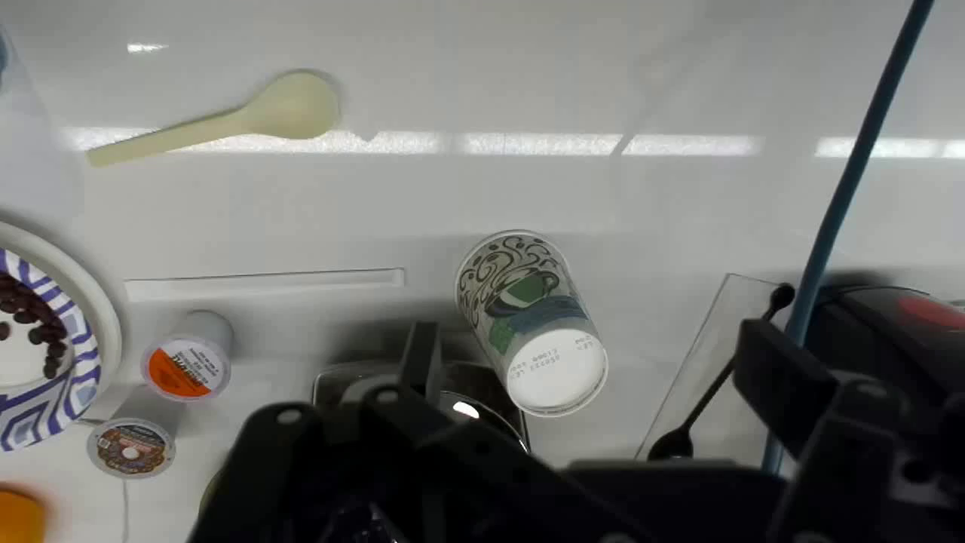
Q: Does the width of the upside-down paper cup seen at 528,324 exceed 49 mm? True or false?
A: True
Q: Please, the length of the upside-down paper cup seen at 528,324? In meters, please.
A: 0.131
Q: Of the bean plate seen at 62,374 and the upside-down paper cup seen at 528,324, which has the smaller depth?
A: upside-down paper cup
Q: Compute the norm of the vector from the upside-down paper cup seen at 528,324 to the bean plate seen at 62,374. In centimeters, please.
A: 30.5
